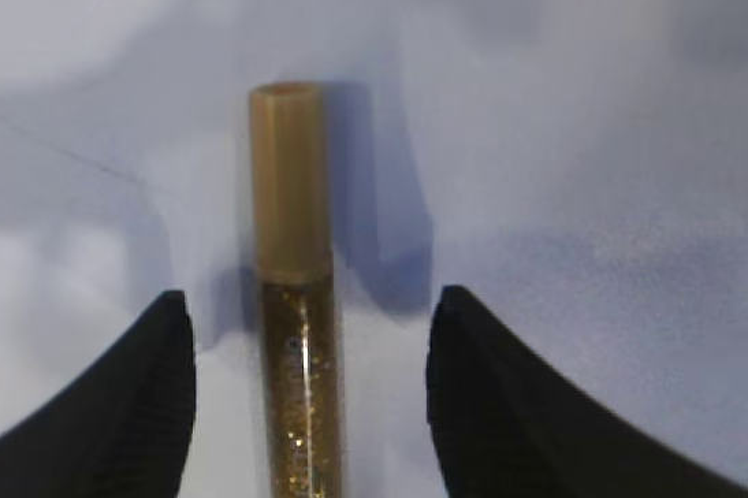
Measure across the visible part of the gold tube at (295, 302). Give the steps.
Actual span ~ 1.3 cm
Edges: (260, 305), (334, 300)
Span in the image = sqrt((334 - 260)**2 + (305 - 300)**2) = 74 px
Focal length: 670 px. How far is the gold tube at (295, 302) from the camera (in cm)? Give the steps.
Depth = focal length * actual span / span in the image = 670 * 1.3 / 74 = 11.8 cm
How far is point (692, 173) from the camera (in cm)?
11.9
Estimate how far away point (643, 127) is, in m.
0.117
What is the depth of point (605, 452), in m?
0.071
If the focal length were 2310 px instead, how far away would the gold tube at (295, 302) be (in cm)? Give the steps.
Depth = focal length * actual span / span in the image = 2310 * 1.3 / 74 = 40.6 cm
